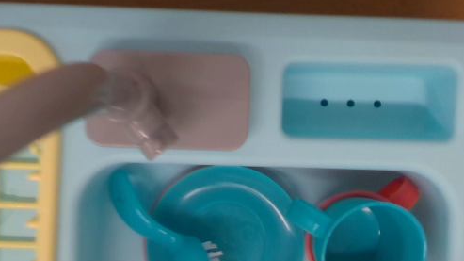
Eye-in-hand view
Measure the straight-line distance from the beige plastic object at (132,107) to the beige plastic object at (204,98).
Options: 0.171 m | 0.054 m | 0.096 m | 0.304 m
0.054 m
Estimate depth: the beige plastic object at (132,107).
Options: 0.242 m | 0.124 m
0.242 m
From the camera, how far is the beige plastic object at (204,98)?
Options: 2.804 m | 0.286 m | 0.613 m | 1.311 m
0.286 m
